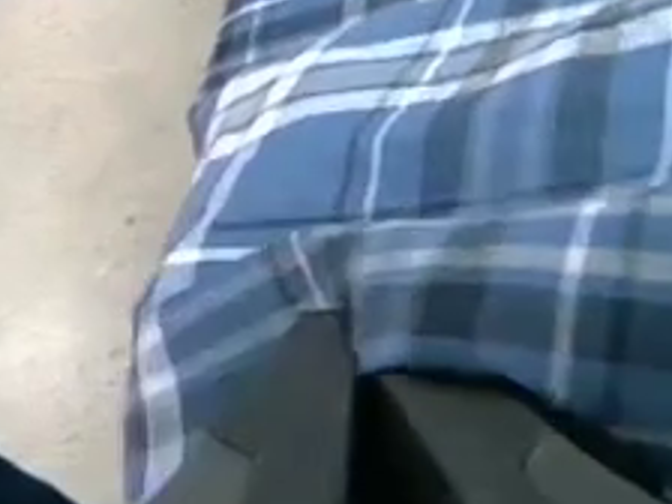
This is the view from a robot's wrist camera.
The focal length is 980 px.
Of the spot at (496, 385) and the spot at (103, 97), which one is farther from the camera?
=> The spot at (103, 97)
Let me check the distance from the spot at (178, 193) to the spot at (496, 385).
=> 43.1 inches
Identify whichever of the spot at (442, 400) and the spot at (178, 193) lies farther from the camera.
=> The spot at (178, 193)
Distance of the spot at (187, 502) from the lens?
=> 2.5 inches
